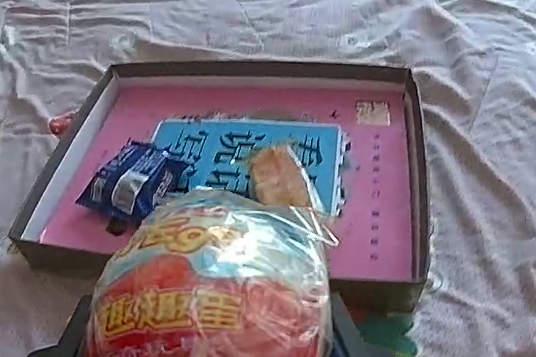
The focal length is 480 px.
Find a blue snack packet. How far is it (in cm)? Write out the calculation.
Pixel: (136, 180)
Edges: (102, 214), (163, 150)
Apparent size = √((163 - 102)² + (214 - 150)²) = 88 px
Real size ≈ 7.2 cm
Distance = focal length · real size / apparent size = 480 · 7.2 / 88 = 39.3 cm
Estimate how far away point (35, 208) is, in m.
0.39
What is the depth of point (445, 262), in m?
0.31
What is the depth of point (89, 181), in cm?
42.6
